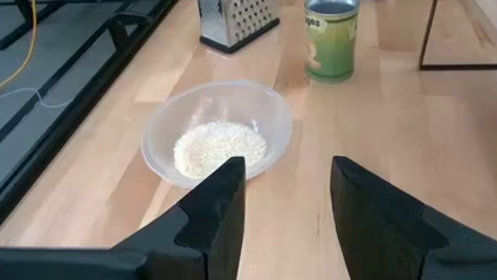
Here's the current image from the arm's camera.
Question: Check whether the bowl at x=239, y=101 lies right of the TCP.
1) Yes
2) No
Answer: 2

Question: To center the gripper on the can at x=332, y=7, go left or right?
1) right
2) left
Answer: 1

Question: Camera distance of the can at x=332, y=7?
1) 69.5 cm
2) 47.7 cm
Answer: 2

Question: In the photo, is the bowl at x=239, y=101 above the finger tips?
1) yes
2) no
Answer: 1

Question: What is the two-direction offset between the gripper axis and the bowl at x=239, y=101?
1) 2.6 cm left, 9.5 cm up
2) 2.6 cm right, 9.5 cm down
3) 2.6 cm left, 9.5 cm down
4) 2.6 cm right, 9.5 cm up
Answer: 3

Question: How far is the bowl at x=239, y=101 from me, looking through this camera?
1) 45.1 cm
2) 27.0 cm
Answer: 1

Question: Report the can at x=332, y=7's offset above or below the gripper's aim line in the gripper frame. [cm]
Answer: 0.8 cm up

